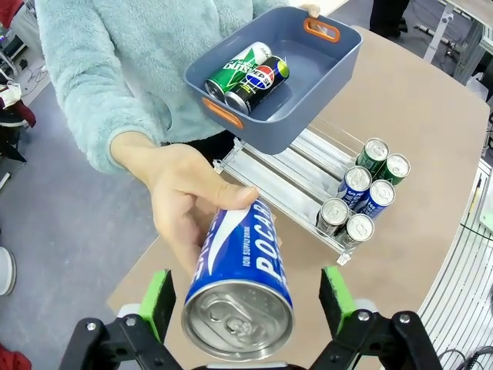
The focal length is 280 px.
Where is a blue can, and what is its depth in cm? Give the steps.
Location: (355, 184)
Endpoints: (344, 178), (365, 193)
Size in pixels = sqrt((365 - 344)^2 + (193 - 178)^2) = 26 px
Real size: about 4.8 cm
Distance from the camera = focal length * real size / size in pixels = 280 * 4.8 / 26 = 51.7 cm
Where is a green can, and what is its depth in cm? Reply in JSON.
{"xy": [257, 53], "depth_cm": 44.7}
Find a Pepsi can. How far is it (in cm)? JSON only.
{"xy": [260, 81], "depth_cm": 42.1}
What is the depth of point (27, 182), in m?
1.840
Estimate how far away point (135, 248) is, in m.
1.548
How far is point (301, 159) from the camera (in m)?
0.663
